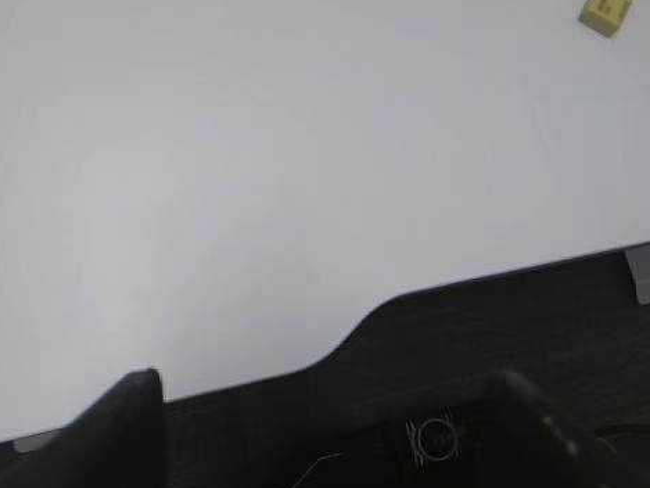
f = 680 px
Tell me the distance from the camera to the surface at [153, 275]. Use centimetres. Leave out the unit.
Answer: 30.9
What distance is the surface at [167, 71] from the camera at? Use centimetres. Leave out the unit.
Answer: 33.8
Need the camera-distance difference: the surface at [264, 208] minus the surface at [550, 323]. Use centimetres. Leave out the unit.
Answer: -85.9
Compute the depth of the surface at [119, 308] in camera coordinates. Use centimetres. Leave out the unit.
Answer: 30.3
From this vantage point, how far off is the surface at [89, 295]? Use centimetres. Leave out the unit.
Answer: 30.2
